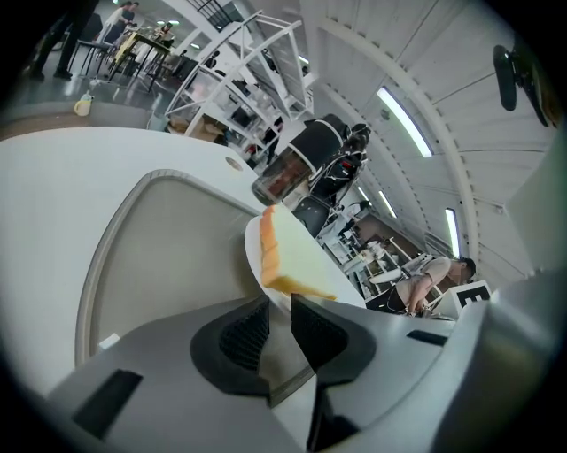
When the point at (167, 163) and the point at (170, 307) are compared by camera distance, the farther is the point at (167, 163).
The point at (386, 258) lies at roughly 3.58 m from the camera.
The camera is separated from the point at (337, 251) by 3.49 m.
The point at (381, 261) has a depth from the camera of 3.61 m.
